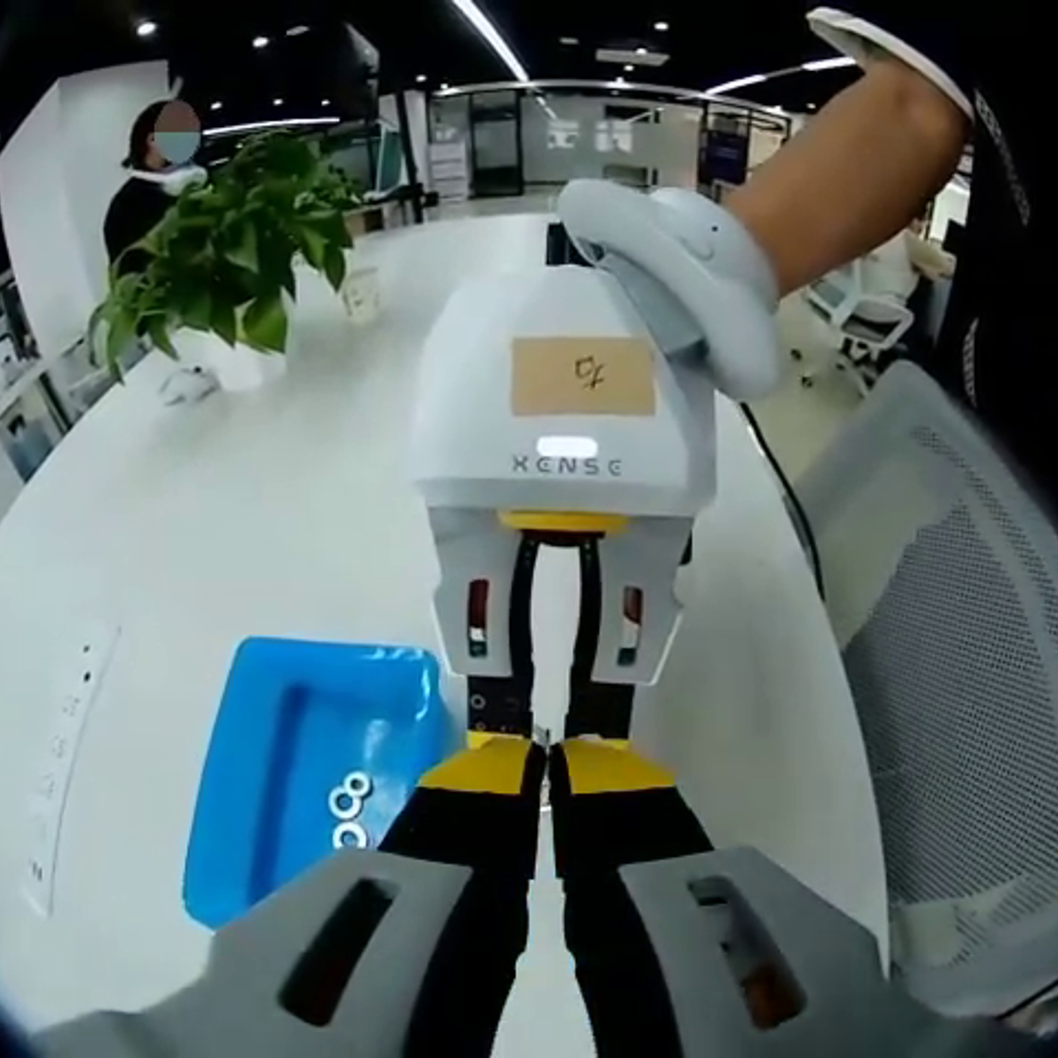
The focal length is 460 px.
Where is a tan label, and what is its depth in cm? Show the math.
Position in the image: (565, 375)
Opposite edges: (512, 376), (653, 376)
Span in the image = 653 - 512 = 141 px
Physical span: about 2.5 cm
Distance from the camera = focal length * physical span / span in the image = 460 * 2.5 / 141 = 8.2 cm
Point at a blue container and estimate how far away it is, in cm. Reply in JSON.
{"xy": [316, 715], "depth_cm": 24.1}
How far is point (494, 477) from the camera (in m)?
0.08
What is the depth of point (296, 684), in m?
0.25
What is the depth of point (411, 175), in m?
1.29
